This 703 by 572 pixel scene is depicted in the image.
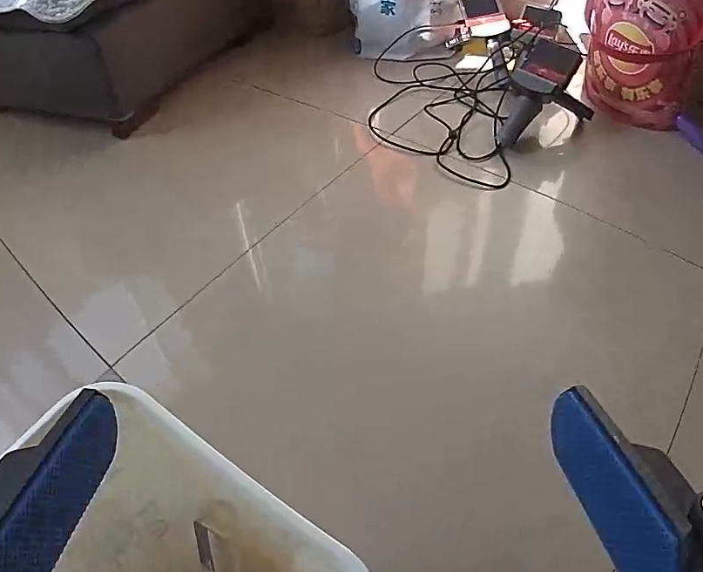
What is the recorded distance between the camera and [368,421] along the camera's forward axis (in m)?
0.546

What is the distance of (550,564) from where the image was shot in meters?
0.427

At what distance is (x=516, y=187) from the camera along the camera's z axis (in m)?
0.769

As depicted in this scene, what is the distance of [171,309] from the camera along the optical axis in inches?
25.99

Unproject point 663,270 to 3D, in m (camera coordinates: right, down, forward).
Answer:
(0.422, -0.014, 0.640)

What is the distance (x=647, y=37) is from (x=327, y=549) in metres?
0.896

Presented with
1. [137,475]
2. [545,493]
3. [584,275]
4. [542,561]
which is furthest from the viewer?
[584,275]

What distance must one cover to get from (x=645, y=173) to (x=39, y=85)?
1.171 metres

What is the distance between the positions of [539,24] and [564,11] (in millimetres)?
123

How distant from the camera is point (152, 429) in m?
0.279

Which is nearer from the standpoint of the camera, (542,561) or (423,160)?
(542,561)

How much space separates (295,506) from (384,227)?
0.394 metres

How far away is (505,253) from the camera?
0.687 meters

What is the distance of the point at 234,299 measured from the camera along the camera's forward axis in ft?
2.183

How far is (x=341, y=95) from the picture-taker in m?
0.977

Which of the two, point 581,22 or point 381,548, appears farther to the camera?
point 581,22

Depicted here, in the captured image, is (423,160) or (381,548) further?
(423,160)

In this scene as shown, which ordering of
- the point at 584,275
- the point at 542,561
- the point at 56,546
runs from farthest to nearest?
the point at 584,275, the point at 542,561, the point at 56,546

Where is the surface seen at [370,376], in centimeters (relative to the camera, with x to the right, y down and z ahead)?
(2.1, 9.9, 58.3)

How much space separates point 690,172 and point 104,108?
1.072 m

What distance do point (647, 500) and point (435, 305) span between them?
1.868 ft

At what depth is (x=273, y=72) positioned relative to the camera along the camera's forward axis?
1062 mm

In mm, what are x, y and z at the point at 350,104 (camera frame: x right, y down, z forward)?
(-1, -334, 954)
